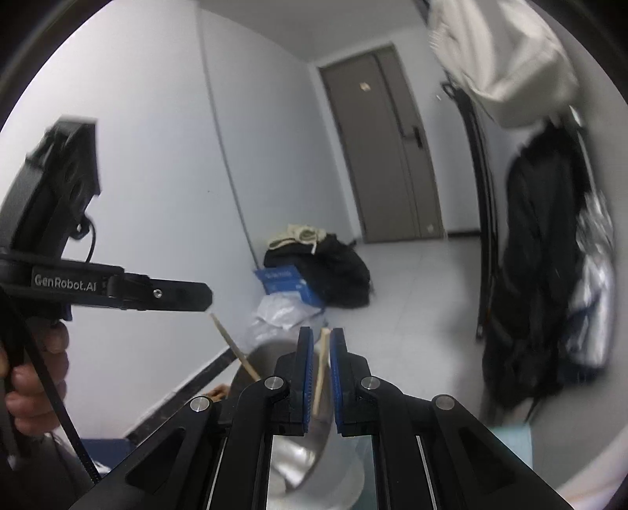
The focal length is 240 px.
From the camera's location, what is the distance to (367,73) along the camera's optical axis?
67.31 inches

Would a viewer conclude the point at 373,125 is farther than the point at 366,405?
Yes

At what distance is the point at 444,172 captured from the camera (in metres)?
1.844

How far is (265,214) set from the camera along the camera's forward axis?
1.431 meters

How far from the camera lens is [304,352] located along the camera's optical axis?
0.096m

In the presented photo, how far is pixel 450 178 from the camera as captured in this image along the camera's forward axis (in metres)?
1.841

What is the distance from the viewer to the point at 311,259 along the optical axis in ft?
4.052

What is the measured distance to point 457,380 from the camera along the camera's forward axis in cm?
70.1

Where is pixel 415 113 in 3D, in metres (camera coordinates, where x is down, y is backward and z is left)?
(-1.435, -1.715, -0.845)

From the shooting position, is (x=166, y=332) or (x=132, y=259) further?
(x=166, y=332)

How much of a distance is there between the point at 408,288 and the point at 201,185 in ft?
4.282

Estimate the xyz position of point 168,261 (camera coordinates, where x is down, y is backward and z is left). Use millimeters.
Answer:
(-50, -900, 660)

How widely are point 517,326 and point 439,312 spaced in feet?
3.055

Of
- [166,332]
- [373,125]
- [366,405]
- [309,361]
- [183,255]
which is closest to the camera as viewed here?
[366,405]

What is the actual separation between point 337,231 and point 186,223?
1467 millimetres

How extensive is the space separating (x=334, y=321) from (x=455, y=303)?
674 millimetres

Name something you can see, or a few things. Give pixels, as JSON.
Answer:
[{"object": "holder", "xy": [267, 355]}, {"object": "chopstick", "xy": [320, 376]}]

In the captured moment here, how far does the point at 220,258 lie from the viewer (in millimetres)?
1144
